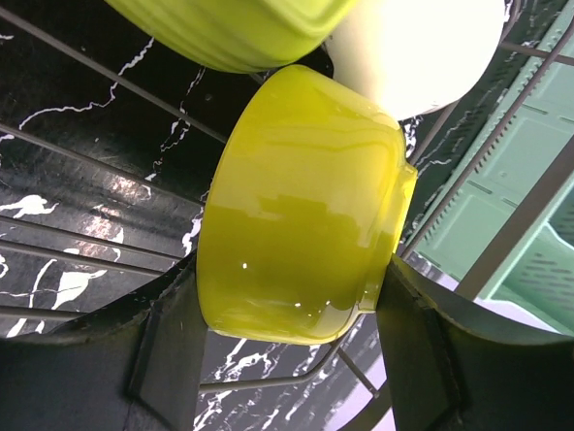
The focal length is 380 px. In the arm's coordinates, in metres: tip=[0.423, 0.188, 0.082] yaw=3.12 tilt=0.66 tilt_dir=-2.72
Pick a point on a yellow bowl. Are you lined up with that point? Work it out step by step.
Yellow bowl: at (311, 189)
Spot straight below the gripper: (293, 255)
Error right in the image ≈ -0.006 m (measured in the arm's xy plane; from this camera angle, the point appears right of the landing spot)
Error up in the image ≈ 0.042 m
Image right, in the arm's axes = (cos(yaw), sin(yaw)) = (cos(3.12), sin(3.12)) = (-1.000, 0.022)
Image up, in the arm's axes = (-sin(yaw), cos(yaw)) = (-0.022, -1.000)
Move = error right * image right + error up * image up = -0.006 * (-1.000, 0.022) + 0.042 * (-0.022, -1.000) = (0.005, -0.042) m
New position = tip + move = (0.423, 0.188) + (0.005, -0.042) = (0.428, 0.146) m
Distance to move = sqrt(0.005^2 + (-0.042)^2) = 0.042 m
Lined up (within 0.02 m)? 0.042 >= 0.02, so no
